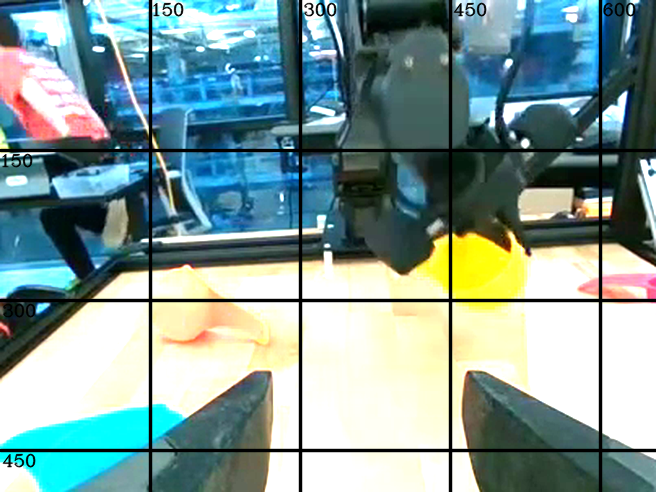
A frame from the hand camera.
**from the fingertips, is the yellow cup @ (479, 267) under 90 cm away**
yes

